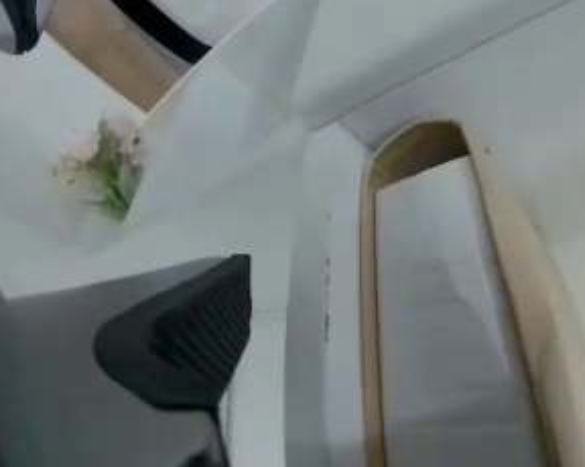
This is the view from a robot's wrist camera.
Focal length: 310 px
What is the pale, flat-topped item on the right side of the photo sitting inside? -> It is sitting inside a light wooden holder with a rounded end.
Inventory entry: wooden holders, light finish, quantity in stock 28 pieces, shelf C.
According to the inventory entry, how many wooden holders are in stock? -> 28 pieces
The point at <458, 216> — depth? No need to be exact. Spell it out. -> seventy-seven millimetres
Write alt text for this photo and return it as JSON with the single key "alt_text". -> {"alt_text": "Blurry robot gripper view of white surfaces, with a wooden holder, a black ridged fingertip and a few pale flowers."}
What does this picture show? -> A tilted close-up view of mostly white surfaces, with a black ridged gripper tip at the lower left, a wooden holder with a pale item in it on the right, and blurry pink and green flowers at the upper left.
